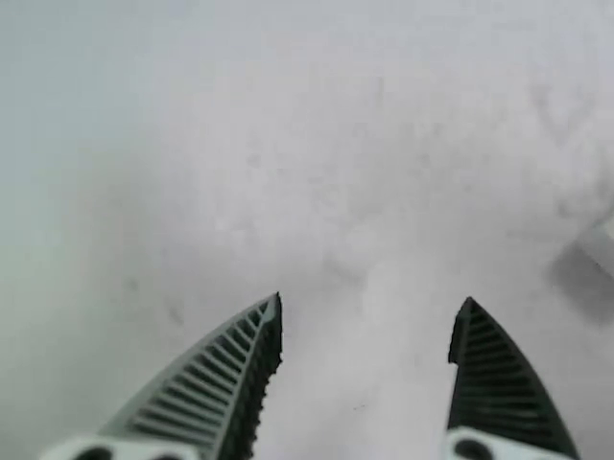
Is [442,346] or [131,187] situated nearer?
[442,346]

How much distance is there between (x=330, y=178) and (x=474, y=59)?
0.084 m

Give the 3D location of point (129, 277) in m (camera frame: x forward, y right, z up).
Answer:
(0.213, -0.088, -0.023)

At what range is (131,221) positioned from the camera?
0.719 feet

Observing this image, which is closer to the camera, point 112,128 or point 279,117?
point 279,117

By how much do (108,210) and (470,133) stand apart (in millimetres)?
180

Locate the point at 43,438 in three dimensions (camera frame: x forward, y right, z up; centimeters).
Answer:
(20.6, -12.6, -10.0)

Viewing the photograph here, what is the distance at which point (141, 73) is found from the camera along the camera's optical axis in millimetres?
236

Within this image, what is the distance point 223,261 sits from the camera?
0.670ft

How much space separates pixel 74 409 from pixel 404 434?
0.153m

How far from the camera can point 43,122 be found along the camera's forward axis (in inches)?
9.64

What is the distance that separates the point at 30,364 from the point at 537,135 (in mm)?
261

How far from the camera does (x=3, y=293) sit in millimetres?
228

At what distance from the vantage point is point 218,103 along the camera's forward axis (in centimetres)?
22.2

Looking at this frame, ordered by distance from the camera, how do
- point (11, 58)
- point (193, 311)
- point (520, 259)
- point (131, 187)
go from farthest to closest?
point (11, 58) > point (131, 187) > point (193, 311) > point (520, 259)

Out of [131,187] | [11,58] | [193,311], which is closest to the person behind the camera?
[193,311]

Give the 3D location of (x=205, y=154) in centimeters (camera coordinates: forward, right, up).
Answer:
(21.8, -5.1, 3.8)

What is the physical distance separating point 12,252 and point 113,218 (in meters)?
0.061

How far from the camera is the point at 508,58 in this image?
7.61 inches

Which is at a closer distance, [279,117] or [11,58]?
[279,117]

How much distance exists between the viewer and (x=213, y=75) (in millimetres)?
226

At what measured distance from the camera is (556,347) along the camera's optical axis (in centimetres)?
16.7

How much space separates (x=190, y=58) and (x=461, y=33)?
13.7 centimetres
